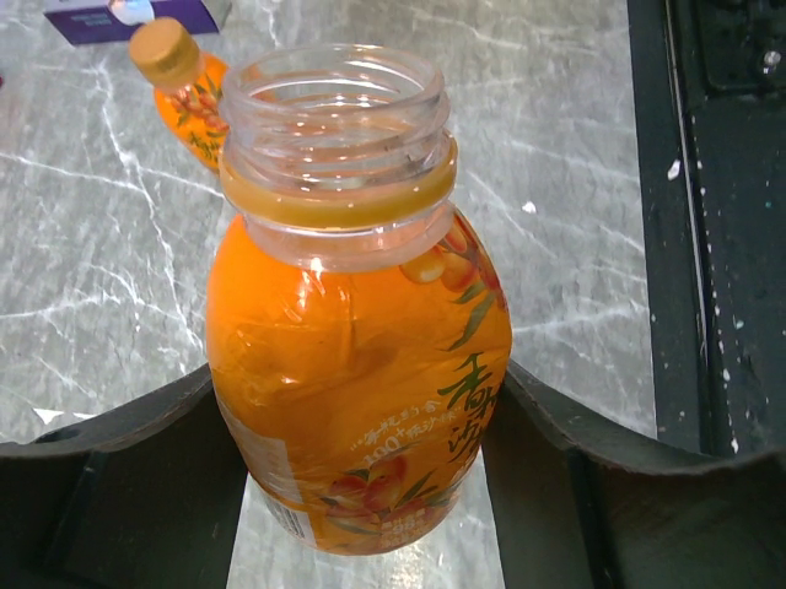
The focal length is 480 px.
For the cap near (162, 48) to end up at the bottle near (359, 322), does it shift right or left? Right.
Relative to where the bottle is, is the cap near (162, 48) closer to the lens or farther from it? Farther.
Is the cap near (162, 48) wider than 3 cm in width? Yes.
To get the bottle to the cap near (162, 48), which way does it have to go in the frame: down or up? Up.
